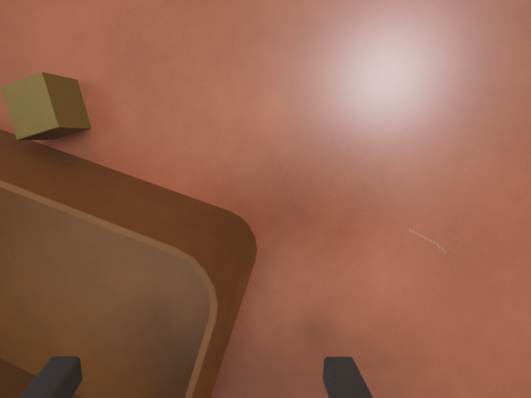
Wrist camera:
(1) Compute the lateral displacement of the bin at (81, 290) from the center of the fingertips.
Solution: 0.081m left
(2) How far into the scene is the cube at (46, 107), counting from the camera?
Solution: around 0.176m
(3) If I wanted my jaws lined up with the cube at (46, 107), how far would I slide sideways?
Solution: 0.079m left
